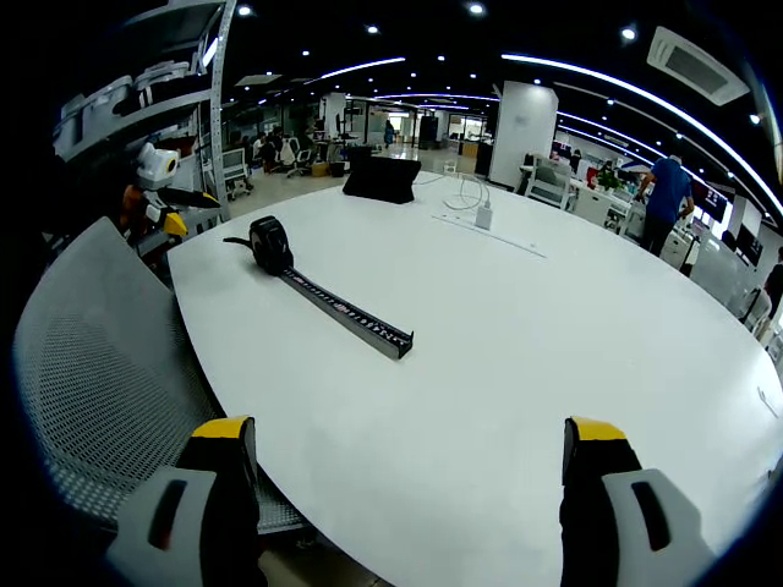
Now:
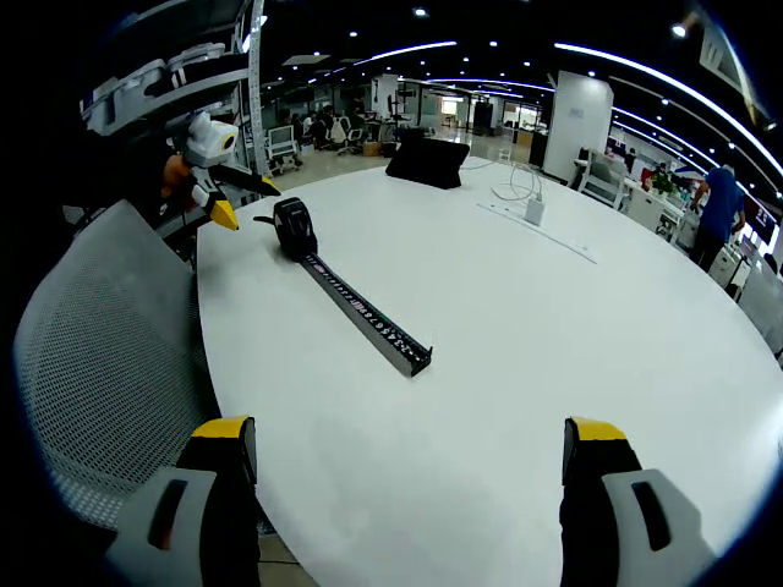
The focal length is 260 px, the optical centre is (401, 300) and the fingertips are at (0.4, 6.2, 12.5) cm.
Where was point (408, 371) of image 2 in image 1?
[395, 355]
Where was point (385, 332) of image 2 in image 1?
[370, 325]
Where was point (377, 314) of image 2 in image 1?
[360, 313]
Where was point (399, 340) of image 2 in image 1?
[383, 331]
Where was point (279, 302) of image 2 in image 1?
[265, 312]
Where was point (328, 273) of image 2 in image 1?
[307, 283]
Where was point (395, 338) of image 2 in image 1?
[379, 329]
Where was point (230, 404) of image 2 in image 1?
[234, 405]
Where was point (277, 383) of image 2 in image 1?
[276, 380]
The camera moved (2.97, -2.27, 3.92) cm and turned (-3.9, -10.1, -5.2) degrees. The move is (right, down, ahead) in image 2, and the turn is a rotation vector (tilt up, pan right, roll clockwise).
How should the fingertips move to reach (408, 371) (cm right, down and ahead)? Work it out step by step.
Match in image 1: (395, 355)
Lens distortion: small
Corrected for the turn = (395, 355) rotated by (3.9, 10.1, 5.2) degrees = (437, 338)
Shift in y = 338 - 371 = -33 px
Pixels from centre = 338 - 300 = 38 px
Depth = (focal length * move down - pixels from centre * move ahead) / shift = (260 * (-2.27) - 38 * 3.92) / (-33) = (-590.2 - 148.96) / (-33) = -739.16 / (-33) = 22.4 cm
Right of the camera ≈ 0.6 cm
Down from the camera ≈ 6.3 cm
Offset = (right, down, depth) - fingertips = (0.6, 6.3, 22.4) - (0.4, 6.2, 12.5) = (0.2, 0.1, 9.9) cm
Between the fingers? no
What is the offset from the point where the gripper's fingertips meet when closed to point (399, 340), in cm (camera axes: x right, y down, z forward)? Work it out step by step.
Match in image 1: (383, 331)
Lens distortion: small
Corrected for the turn = (383, 331) rotated by (3.9, 10.1, 5.2) degrees = (427, 314)
Shift in x = 427 - 399 = 28 px
Pixels from centre = 427 - 401 = 26 px
Depth = (focal length * move right - pixels from centre * move ahead) / shift = (260 * 2.97 - 26 * 3.92) / 28 = (772.2 - 101.92) / 28 = 670.28 / 28 = 23.9 cm
Right of the camera = (x - centre x) * depth / focal length = (399 - 401) * 23.9 / 260 = -0.2 cm
Down from the camera = (y - centre y) * depth / focal length = (340 - 300) * 23.9 / 260 = 3.7 cm
Offset = (right, down, depth) - fingertips = (-0.2, 3.7, 23.9) - (0.4, 6.2, 12.5) = (-0.6, -2.5, 11.4) cm
Between the fingers? no
